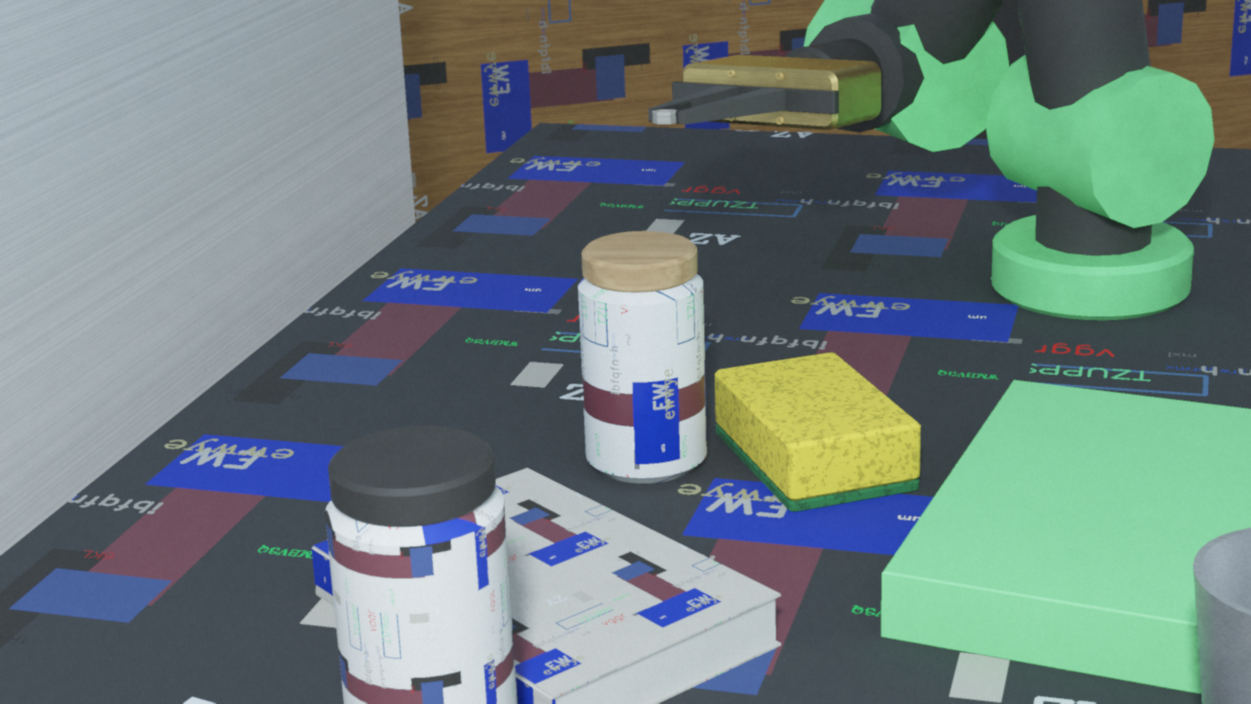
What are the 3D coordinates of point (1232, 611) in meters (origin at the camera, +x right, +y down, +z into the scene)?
(0.213, 0.091, 0.691)

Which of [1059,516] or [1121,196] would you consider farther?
[1121,196]

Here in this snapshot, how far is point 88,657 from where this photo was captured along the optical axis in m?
0.887

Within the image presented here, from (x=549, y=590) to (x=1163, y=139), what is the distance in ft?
1.811

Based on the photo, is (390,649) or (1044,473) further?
(1044,473)

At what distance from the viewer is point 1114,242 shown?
124.7 cm

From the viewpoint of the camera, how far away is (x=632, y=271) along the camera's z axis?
3.256 feet

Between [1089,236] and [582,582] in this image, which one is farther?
[1089,236]

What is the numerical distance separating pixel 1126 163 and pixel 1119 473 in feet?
1.044

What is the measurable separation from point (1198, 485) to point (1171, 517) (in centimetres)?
3.9

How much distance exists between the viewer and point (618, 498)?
1021 mm

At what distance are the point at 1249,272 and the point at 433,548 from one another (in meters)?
0.799

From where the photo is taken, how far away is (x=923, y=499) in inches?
39.66

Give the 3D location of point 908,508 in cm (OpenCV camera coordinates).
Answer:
(14.3, 7.9, 99.8)

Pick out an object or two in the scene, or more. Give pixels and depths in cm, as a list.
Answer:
- sponge [817, 431]: 99.9 cm
- jar [420, 569]: 69.3 cm

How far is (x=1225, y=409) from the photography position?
1.019m

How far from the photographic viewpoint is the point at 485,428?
111.4 cm

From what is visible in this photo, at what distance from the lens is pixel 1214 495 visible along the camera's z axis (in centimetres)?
92.5
